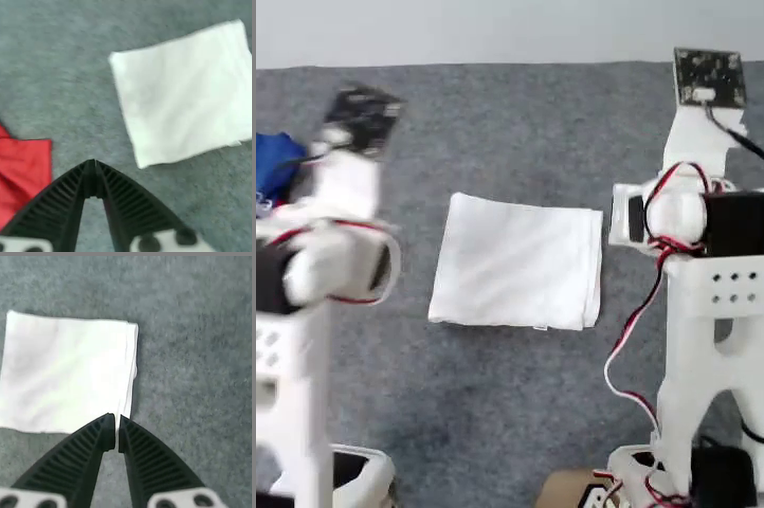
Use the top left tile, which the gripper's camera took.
Point (143, 131) is how far from point (147, 168)?
A. 47 mm B. 26 mm
-> A.
Okay, how far behind point (157, 203) does point (147, 168) sit?
A. 209 mm B. 108 mm C. 402 mm D. 773 mm
-> A.
What's the range from the camera to point (173, 196)?
A. 298 mm B. 494 mm
-> A.
Give the depth of point (143, 131) relative to the camera.
A. 99 mm B. 144 mm C. 306 mm D. 210 mm
-> C.
